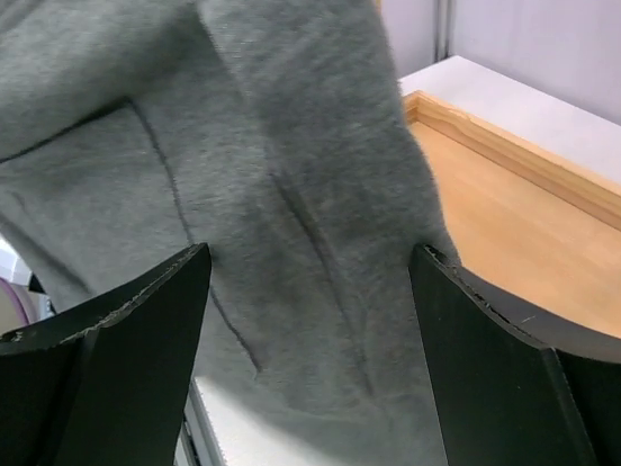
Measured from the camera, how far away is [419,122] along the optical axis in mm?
760

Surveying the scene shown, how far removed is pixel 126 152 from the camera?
0.153m

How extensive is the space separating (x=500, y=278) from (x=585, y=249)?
0.111 meters

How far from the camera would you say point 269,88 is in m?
0.128

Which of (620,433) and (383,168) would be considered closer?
(620,433)

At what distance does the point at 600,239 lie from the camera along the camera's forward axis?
0.520 m

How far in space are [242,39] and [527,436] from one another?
11.8 centimetres

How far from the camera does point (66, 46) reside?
5.19 inches

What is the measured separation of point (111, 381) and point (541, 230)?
580 millimetres

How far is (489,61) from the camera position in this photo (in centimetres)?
79.9

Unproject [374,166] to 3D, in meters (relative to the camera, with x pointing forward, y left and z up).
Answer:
(0.136, -0.019, 0.021)

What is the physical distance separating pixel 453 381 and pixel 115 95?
5.35 inches

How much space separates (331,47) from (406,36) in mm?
859

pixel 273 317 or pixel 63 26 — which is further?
pixel 273 317

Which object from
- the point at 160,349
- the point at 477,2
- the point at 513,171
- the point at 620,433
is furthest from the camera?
the point at 477,2

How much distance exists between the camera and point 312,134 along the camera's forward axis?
0.133 metres

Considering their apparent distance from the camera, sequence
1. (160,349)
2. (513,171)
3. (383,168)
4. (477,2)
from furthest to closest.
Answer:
(477,2) → (513,171) → (383,168) → (160,349)

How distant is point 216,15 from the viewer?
0.122 m

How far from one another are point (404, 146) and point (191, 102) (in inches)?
2.77

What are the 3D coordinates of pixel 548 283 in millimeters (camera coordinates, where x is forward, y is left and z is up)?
(504, -274, -57)

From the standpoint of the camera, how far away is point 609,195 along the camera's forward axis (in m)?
0.503

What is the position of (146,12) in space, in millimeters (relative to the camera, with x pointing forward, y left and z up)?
(126, 49, 65)

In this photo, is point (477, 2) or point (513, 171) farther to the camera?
point (477, 2)
